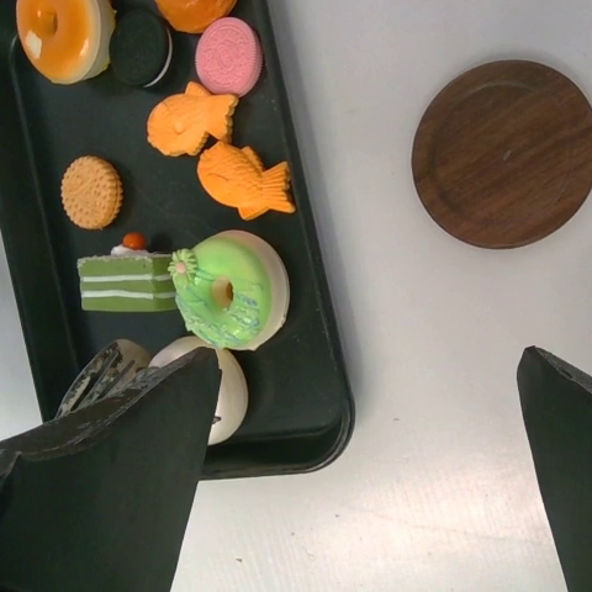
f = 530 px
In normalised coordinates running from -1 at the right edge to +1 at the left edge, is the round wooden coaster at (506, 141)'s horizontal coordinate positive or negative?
negative
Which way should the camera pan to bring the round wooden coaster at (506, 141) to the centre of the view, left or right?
right
